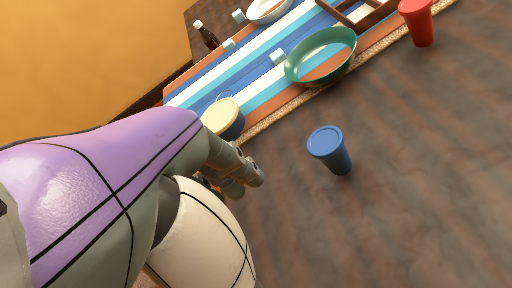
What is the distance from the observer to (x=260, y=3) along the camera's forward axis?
1.00 metres

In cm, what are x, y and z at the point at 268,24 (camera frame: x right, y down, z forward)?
(3.6, -34.5, 91.9)

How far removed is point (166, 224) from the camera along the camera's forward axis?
0.278ft

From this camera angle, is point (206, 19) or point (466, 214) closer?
point (466, 214)

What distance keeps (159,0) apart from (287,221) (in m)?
2.49

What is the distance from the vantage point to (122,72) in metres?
2.79

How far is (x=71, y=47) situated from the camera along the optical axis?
2.57m

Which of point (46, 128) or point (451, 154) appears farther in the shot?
point (46, 128)

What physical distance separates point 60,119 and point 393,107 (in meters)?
3.15

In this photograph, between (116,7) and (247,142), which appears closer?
(247,142)

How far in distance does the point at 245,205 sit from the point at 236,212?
0.02 metres

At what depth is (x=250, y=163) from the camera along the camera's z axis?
19.5 centimetres

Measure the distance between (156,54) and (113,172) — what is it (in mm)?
2928

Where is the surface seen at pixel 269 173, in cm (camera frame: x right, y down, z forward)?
(2.5, 5.5, 59.6)

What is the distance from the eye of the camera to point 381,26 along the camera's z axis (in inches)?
25.35

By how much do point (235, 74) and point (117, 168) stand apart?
2.632 feet

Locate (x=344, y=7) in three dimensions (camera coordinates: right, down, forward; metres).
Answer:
(0.207, -0.319, 0.742)

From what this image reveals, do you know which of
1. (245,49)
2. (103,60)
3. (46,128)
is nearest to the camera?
(245,49)

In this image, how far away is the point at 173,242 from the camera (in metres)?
0.08

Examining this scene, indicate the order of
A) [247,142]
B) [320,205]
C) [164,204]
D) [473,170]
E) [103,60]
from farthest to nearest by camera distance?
[103,60]
[247,142]
[320,205]
[473,170]
[164,204]

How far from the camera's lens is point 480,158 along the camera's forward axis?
16.17 inches

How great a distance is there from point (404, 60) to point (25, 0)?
2737 mm

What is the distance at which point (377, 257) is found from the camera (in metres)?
0.41
